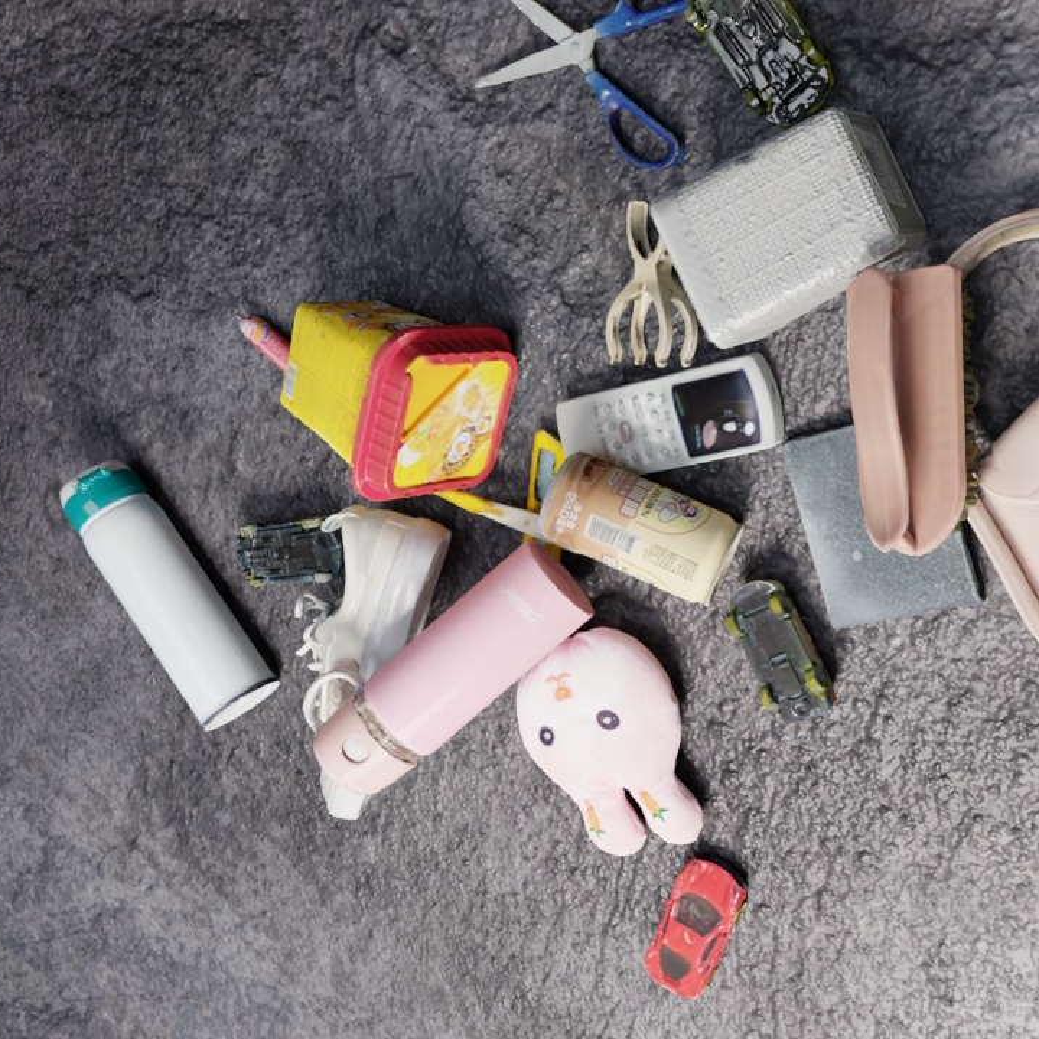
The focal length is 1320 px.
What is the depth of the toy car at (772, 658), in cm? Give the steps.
Opposite edges: (745, 584), (808, 717)
True size across the line of sight ≈ 9.1 cm
Size in the image = √((808 − 745)² + (717 − 584)²) = 147 px
Distance = focal length × true size ÷ size in the image = 1320 × 9.1 ÷ 147 = 81.7 cm
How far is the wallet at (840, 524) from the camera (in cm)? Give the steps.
Opposite edges: (848, 426), (902, 618)
True size across the line of sight ≈ 11.6 cm
Size in the image = √((902 − 848)² + (618 − 426)²) = 199 px
Distance = focal length × true size ÷ size in the image = 1320 × 11.6 ÷ 199 = 76.9 cm
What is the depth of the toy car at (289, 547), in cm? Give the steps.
Opposite edges: (235, 552), (342, 547)
True size across the line of sight ≈ 7.9 cm
Size in the image = √((342 − 235)² + (552 − 547)²) = 107 px
Distance = focal length × true size ÷ size in the image = 1320 × 7.9 ÷ 107 = 97.5 cm
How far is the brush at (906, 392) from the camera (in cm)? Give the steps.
Opposite edges: (902, 271), (913, 555)
True size across the line of sight ≈ 14.5 cm
Size in the image = √((913 − 902)² + (555 − 271)²) = 284 px
Distance = focal length × true size ÷ size in the image = 1320 × 14.5 ÷ 284 = 67.4 cm
